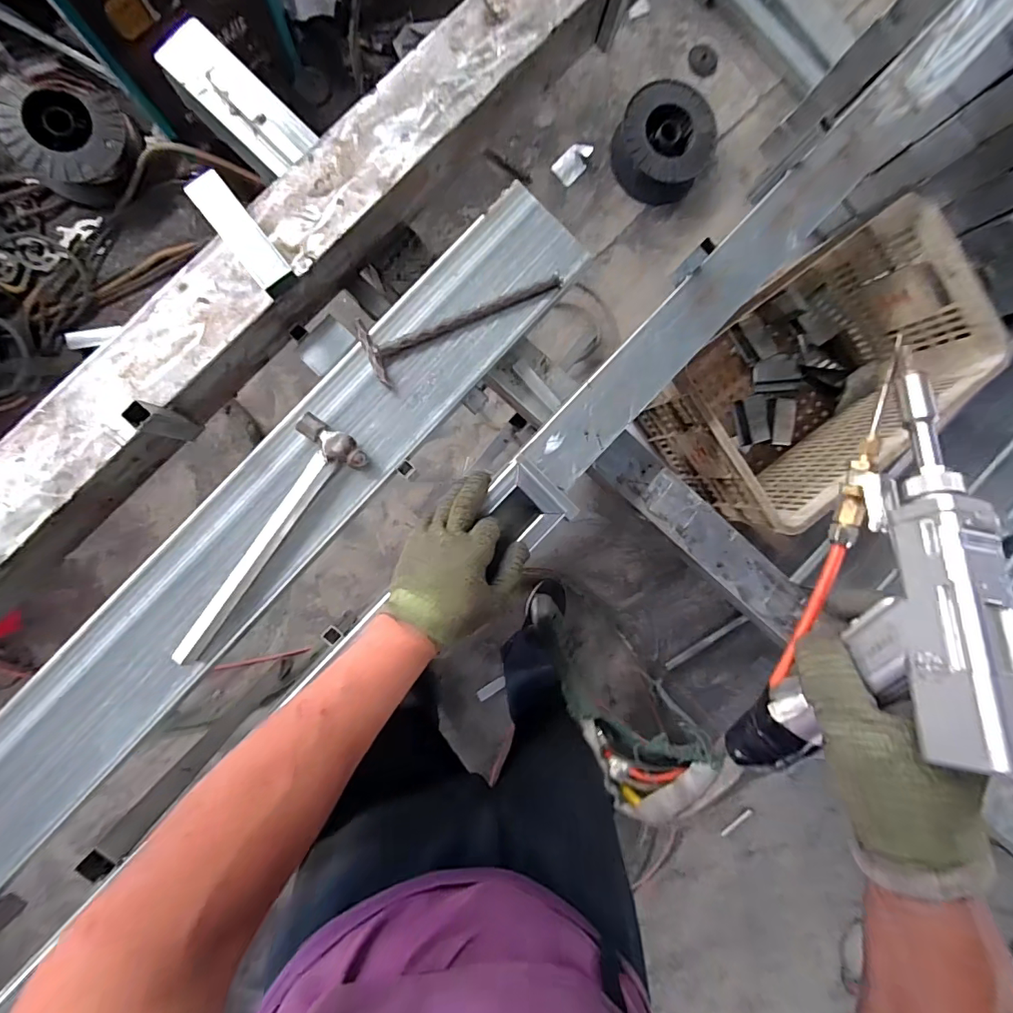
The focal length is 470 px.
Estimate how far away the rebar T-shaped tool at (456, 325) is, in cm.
62.3
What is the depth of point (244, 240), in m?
0.521
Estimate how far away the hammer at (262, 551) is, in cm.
58.5
